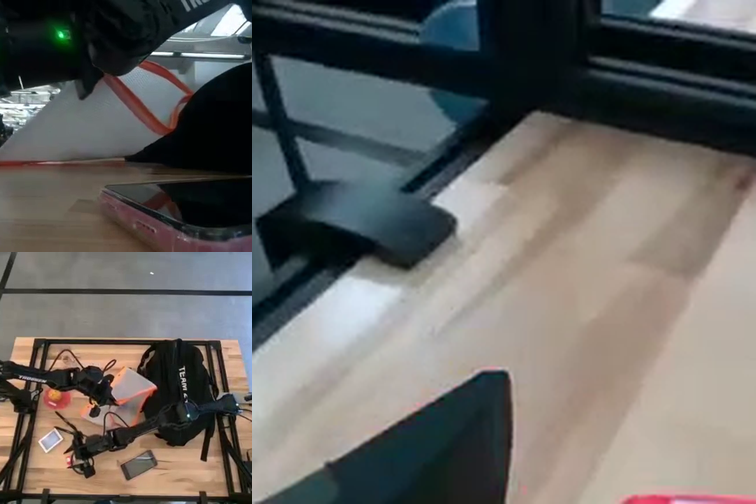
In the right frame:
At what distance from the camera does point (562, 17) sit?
288 mm

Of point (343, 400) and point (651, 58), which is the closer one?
point (343, 400)

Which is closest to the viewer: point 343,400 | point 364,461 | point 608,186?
point 364,461

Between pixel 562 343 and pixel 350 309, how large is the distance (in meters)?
0.061

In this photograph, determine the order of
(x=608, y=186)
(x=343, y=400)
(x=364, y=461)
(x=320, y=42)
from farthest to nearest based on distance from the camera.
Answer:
1. (x=320, y=42)
2. (x=608, y=186)
3. (x=343, y=400)
4. (x=364, y=461)

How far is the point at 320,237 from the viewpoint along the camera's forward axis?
9.44 inches

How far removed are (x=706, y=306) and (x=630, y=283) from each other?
23 mm

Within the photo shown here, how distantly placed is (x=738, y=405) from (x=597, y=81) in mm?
157

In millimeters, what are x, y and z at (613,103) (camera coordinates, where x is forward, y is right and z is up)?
(290, 43, 58)

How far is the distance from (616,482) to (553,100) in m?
0.179

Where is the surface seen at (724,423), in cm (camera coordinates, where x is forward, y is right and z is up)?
(17.0, 5.2, -4.1)

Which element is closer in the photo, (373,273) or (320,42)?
(373,273)

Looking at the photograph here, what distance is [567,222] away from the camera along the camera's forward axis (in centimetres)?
24.3

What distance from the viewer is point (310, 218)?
241mm

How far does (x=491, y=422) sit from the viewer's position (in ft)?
0.299

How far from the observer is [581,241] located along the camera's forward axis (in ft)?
0.767

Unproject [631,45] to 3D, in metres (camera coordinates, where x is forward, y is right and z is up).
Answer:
(0.308, 0.054, 0.085)

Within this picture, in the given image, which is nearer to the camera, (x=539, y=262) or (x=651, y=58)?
(x=539, y=262)

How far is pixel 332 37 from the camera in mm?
345

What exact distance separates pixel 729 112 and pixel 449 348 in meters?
0.141

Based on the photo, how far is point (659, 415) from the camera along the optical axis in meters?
0.175

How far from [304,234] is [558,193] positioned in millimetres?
81

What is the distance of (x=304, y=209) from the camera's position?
9.65 inches
